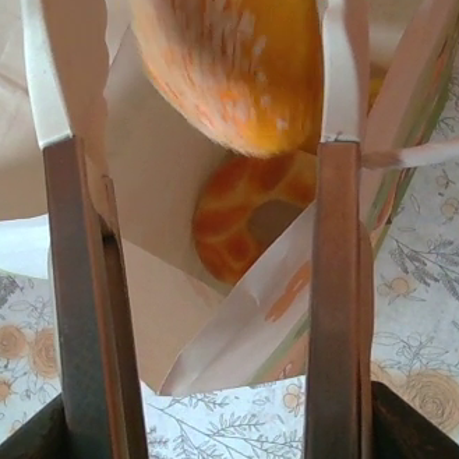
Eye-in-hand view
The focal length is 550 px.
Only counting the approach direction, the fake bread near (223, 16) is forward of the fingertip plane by 6.7 cm.
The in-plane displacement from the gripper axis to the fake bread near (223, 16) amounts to 0.1 cm right and 5.9 cm up.
